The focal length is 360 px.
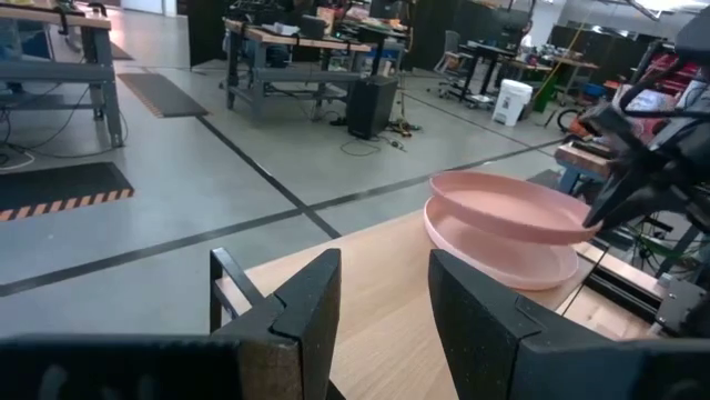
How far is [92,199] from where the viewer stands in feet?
6.558

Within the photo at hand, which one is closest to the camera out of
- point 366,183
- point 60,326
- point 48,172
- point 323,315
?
point 323,315

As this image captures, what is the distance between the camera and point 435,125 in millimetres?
4804

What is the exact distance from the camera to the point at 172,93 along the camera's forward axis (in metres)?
3.800

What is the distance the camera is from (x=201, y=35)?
180.69 inches

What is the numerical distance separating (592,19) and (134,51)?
6.453 metres

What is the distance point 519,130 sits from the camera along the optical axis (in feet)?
17.485

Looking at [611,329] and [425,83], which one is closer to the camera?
[611,329]

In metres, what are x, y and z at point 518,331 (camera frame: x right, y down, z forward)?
(0.028, 0.022, 0.061)

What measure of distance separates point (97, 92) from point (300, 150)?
157.8cm

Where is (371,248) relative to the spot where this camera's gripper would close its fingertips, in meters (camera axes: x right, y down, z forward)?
(0.005, 0.030, 0.281)

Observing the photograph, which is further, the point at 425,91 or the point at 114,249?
the point at 425,91

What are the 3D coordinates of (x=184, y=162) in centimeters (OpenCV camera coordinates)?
(-124.7, -29.1, 258.5)

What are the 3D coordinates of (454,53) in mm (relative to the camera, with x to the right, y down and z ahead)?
(1575, -2421, 5812)

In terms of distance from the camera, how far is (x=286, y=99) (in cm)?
444.8

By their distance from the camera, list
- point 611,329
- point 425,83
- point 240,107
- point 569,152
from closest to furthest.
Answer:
point 611,329, point 569,152, point 240,107, point 425,83

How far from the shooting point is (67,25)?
2.151 metres

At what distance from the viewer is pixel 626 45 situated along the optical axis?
4.925 m

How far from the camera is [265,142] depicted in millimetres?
3176

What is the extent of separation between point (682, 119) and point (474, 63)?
5956 mm

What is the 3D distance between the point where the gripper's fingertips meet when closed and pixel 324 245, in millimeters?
270

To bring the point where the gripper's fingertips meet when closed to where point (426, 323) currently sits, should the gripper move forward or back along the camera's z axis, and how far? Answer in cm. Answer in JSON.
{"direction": "forward", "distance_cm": 20.0}

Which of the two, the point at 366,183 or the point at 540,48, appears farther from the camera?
the point at 540,48

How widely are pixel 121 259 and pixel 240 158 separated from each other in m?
1.322

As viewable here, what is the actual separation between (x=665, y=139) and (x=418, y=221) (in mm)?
264

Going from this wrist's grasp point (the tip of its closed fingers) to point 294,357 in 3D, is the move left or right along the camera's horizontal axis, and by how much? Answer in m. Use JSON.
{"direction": "left", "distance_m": 0.019}

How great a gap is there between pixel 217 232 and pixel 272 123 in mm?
1921
